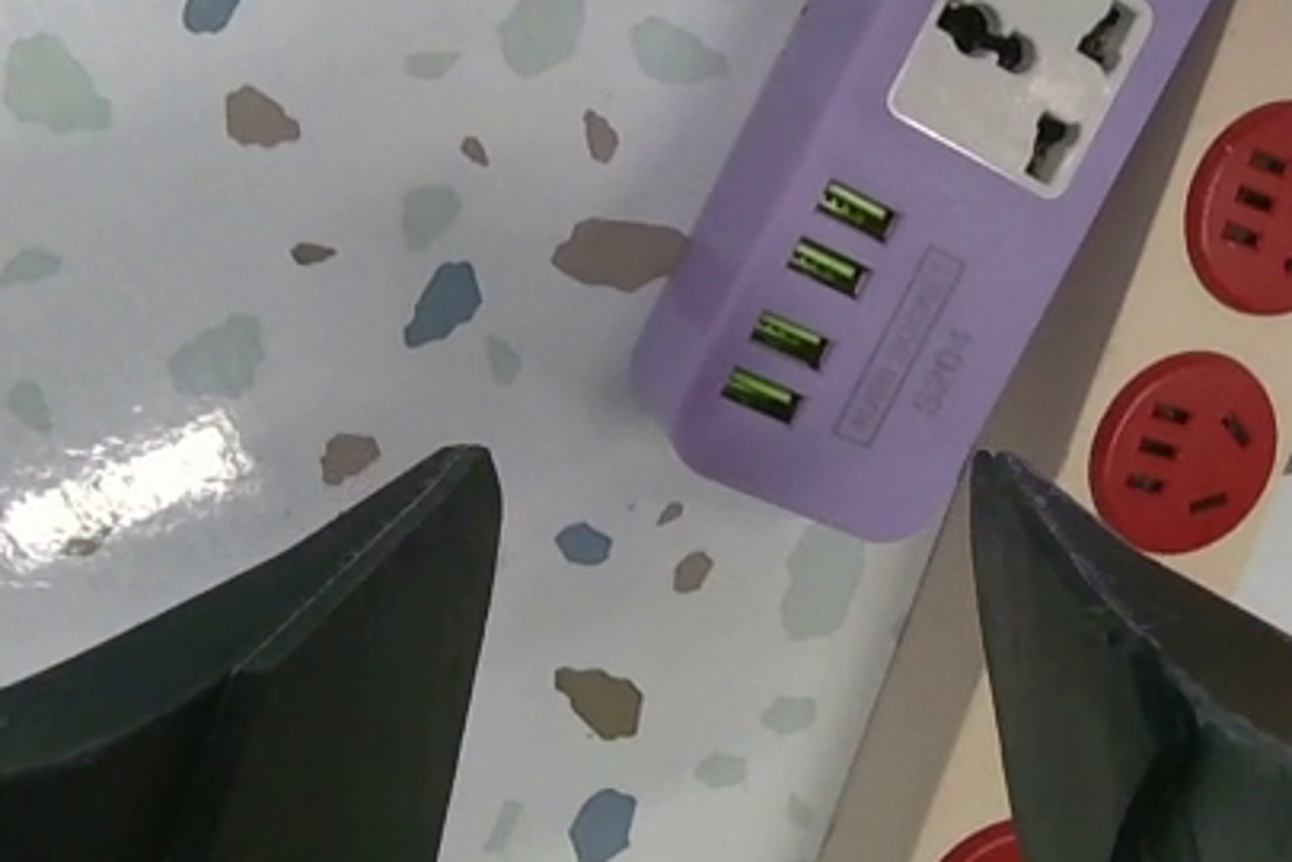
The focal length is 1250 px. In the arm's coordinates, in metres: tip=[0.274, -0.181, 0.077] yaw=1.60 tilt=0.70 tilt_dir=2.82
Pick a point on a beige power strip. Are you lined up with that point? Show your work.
Beige power strip: pixel (923, 786)
Spot straight below the gripper: (661, 368)
Gap right in the image ≈ 0.046 m
Gap up in the image ≈ -0.080 m
Image right, in the arm's axes = (cos(yaw), sin(yaw)) = (cos(1.60), sin(1.60)) = (-0.029, 1.000)
Image up, in the arm's axes = (-sin(yaw), cos(yaw)) = (-1.000, -0.029)
Move = gap right × image right + gap up × image up = 0.046 × (-0.029, 1.000) + (-0.080) × (-1.000, -0.029) = (0.079, 0.048) m
Goal = tip + move = (0.274, -0.181) + (0.079, 0.048) = (0.353, -0.133) m
Length of the move = √(0.079² + 0.048²) = 0.092 m
Lined up (within 0.02 m)? 0.092 ≥ 0.02, so no
